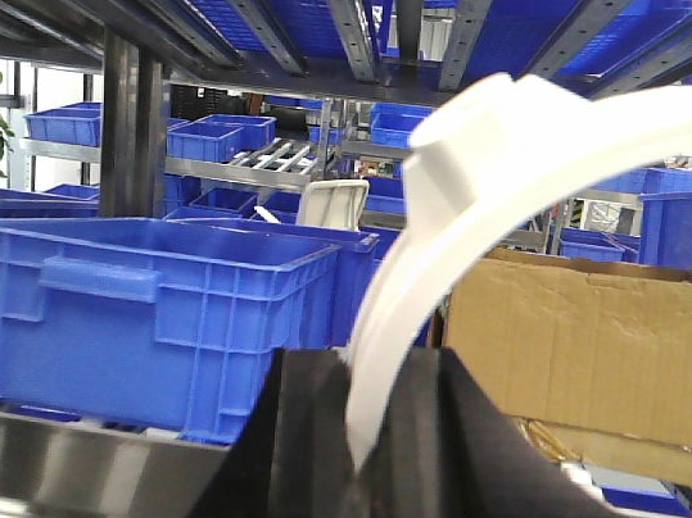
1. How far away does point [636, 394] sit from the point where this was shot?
0.627 metres
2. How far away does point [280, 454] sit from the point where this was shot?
0.089 metres
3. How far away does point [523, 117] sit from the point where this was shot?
0.094 metres
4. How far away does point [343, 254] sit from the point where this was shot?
0.985 metres
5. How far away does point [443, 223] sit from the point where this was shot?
0.094 metres
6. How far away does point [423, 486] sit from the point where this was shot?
0.087 metres
